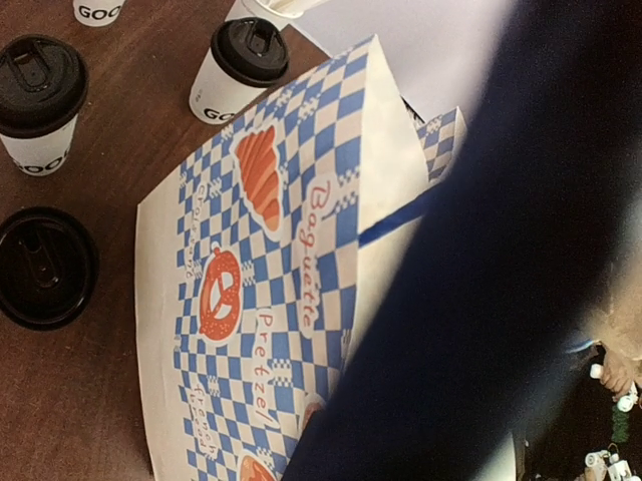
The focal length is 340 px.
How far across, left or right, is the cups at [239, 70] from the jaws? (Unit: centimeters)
Left: 9.0 cm
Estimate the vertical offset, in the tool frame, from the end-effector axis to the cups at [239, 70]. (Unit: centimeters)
Up: 12.6 cm
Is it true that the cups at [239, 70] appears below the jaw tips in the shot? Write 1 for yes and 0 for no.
0
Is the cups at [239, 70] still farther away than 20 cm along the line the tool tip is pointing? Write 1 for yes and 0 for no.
1
